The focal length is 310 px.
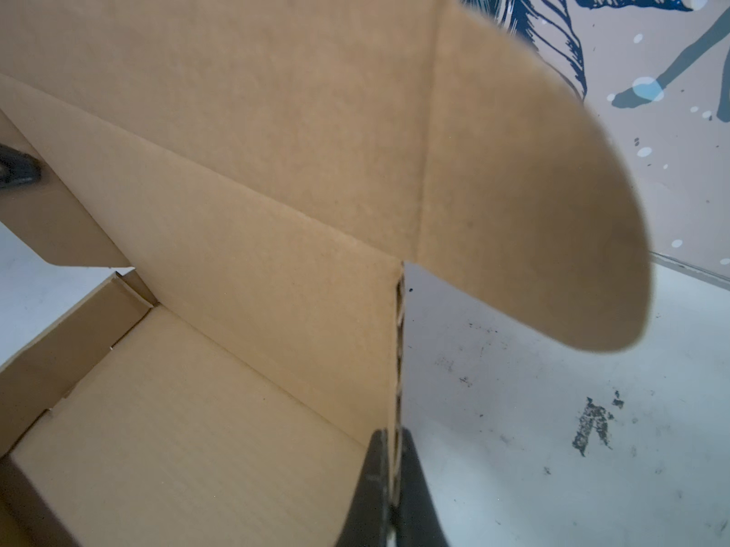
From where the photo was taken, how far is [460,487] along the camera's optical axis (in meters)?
0.229

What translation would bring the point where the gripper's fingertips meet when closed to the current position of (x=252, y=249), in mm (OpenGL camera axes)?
(-49, 58, -25)

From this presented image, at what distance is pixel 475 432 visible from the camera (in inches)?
9.86

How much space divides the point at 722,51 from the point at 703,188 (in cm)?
12.7

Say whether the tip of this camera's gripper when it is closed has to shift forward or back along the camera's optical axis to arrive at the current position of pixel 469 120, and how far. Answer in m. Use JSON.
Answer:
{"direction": "back", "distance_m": 0.049}

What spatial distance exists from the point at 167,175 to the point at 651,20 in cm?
41.2

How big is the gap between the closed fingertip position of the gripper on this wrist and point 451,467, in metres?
0.181

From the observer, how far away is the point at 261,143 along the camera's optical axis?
7.5 cm

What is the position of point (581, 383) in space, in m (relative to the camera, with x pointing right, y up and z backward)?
(0.198, -0.093, -0.265)

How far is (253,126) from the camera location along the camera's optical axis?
0.073 metres

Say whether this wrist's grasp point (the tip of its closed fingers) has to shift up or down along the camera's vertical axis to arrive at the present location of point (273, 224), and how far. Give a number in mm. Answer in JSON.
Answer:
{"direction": "up", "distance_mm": 63}

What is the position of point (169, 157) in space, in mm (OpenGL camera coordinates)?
(-63, 36, -106)

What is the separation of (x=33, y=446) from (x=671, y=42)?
63.5 centimetres

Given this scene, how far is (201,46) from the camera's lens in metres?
0.066

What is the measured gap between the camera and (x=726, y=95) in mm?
255

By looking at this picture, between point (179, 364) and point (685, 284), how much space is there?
52.4 cm

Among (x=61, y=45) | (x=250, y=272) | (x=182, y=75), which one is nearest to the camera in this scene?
(x=182, y=75)

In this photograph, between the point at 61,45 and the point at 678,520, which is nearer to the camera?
the point at 61,45

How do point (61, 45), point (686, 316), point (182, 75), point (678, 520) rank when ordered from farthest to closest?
point (686, 316) > point (678, 520) > point (61, 45) > point (182, 75)

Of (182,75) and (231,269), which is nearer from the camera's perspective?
(182,75)

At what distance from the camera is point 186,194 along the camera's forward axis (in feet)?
0.389

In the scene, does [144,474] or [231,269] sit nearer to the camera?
[231,269]

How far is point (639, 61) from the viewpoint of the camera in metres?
0.280

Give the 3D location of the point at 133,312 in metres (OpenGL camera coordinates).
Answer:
(-0.211, -0.034, -0.305)

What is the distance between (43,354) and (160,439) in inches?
4.33

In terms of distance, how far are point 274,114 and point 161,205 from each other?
10.6 cm

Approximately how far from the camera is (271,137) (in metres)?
0.072
